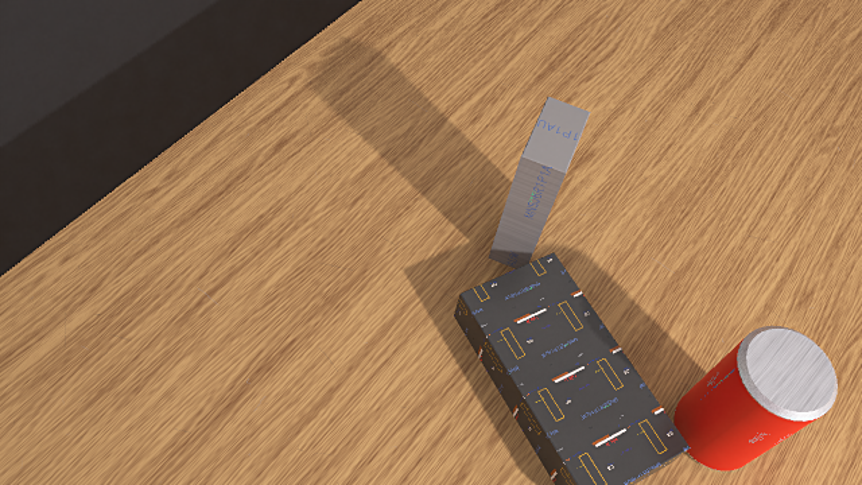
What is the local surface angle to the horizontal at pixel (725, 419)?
90°

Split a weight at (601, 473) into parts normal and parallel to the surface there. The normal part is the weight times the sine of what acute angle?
90°

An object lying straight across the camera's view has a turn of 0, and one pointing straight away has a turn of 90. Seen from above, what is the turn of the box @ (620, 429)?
62°

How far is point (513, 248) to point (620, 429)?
17 centimetres

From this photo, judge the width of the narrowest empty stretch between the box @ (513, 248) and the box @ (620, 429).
1 centimetre

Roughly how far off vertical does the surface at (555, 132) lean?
90°

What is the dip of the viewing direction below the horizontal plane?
58°

